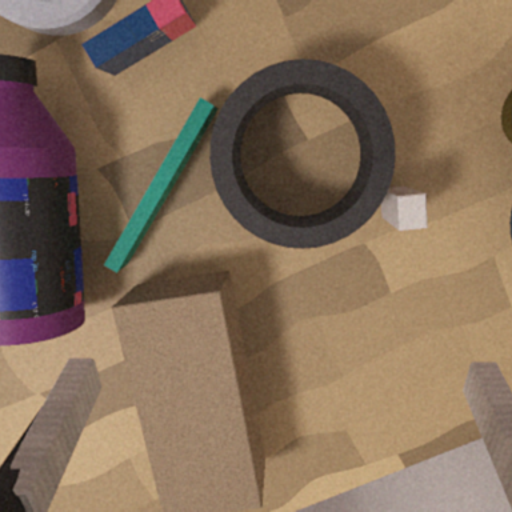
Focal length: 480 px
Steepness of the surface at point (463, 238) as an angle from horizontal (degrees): 0°
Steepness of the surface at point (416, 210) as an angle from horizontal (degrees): 0°
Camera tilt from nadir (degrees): 13°
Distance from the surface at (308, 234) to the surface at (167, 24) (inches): 5 inches
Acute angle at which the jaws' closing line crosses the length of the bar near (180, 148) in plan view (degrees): 58°
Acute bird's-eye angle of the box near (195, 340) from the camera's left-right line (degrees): 80°
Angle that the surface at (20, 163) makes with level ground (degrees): 35°
